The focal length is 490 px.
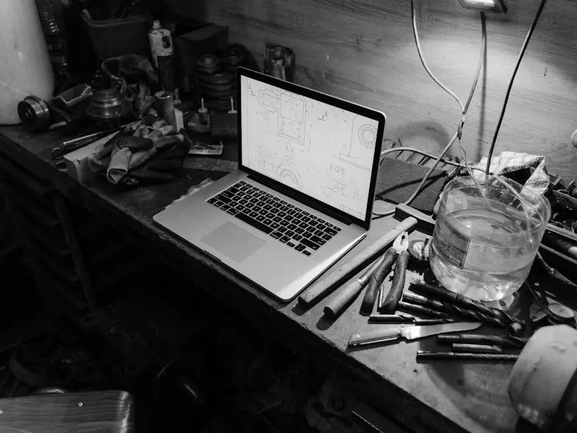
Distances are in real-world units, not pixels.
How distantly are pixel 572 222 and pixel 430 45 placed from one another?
547 millimetres

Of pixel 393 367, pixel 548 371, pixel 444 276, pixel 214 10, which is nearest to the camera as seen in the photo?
pixel 548 371

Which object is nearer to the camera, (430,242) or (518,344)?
(518,344)

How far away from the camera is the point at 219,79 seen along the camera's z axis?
1.57m

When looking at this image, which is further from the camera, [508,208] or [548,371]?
[508,208]

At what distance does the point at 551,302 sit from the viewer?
93 cm

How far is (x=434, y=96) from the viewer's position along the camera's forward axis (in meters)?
1.29

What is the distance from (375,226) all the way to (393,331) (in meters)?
0.32

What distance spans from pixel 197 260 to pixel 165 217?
0.52 ft

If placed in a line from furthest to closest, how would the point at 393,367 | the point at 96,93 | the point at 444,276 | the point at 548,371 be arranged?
the point at 96,93 > the point at 444,276 > the point at 393,367 > the point at 548,371

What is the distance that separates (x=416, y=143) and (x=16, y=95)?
1196 millimetres

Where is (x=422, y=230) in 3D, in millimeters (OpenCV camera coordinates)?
(312, 32, 1133)

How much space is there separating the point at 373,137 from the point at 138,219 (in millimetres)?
582

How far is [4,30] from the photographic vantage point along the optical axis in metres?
1.38

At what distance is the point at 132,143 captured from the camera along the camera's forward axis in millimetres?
1262

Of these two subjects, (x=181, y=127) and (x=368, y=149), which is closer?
(x=368, y=149)

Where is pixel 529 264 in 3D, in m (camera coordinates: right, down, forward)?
(0.45, 0.09, 0.92)

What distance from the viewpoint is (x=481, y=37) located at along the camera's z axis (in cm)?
115

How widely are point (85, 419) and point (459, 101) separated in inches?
44.7

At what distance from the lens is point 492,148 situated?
1.20 metres

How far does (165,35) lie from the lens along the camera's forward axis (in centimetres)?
160

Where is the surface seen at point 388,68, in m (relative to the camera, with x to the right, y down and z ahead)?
(0.27, -0.41, 1.34)

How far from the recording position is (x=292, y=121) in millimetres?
1127
